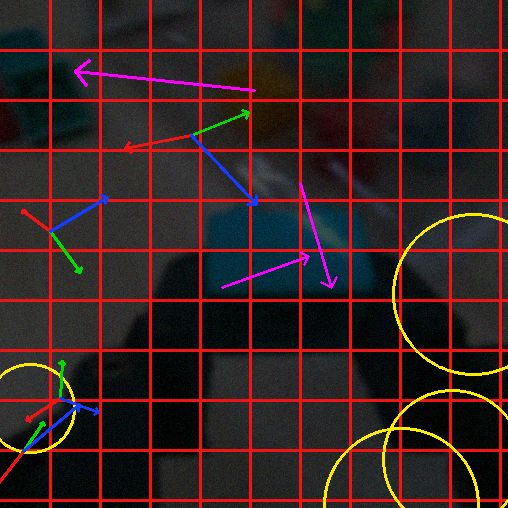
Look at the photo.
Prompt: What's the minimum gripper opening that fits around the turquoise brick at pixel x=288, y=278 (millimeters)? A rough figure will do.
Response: About 28mm

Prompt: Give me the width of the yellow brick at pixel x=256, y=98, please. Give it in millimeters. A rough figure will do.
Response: About 41mm

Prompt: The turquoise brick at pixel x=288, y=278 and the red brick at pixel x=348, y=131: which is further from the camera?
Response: The red brick

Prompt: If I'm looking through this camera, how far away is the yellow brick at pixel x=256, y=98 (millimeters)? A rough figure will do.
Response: About 224mm

